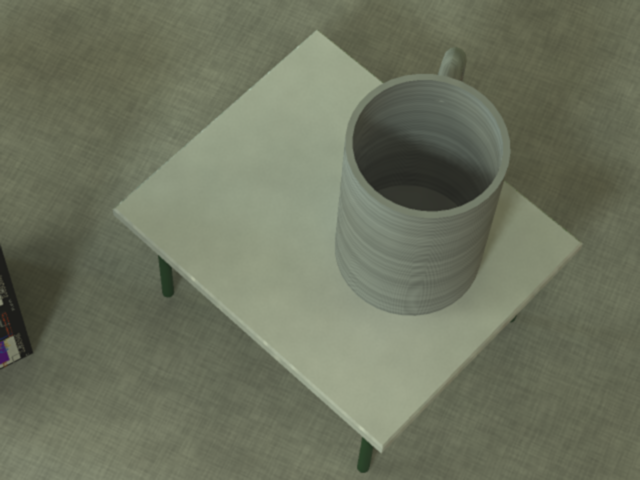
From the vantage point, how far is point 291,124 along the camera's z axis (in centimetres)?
81.1

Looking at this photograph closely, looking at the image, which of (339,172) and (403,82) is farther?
(339,172)

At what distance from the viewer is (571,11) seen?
3.134 ft

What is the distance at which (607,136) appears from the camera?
92.0cm

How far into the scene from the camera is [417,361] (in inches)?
29.87

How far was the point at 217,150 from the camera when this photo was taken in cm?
80.3

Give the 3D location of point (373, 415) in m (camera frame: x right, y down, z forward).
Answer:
(0.024, 0.078, 0.746)

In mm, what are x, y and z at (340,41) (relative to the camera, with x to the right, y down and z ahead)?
(11, -111, 941)

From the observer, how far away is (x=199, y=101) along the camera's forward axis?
0.920 meters

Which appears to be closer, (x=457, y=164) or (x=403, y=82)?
(x=403, y=82)

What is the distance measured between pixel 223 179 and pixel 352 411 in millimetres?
131

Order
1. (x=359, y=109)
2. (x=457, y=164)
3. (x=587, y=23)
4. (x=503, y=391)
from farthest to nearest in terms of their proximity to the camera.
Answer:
(x=587, y=23), (x=503, y=391), (x=457, y=164), (x=359, y=109)

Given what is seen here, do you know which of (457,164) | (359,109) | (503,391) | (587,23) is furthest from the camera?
(587,23)

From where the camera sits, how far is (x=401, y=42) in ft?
3.090

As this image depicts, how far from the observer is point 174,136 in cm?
91.0

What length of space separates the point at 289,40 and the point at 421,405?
0.273 metres

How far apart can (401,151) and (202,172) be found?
99 mm

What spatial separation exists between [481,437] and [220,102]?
234mm

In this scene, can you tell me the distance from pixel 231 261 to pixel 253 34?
205 mm

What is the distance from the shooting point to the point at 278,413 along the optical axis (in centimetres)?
84.1

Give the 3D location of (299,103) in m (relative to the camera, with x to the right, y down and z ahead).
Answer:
(-0.010, -0.066, 0.817)

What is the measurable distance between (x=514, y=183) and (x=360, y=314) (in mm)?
174

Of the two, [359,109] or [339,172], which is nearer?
[359,109]
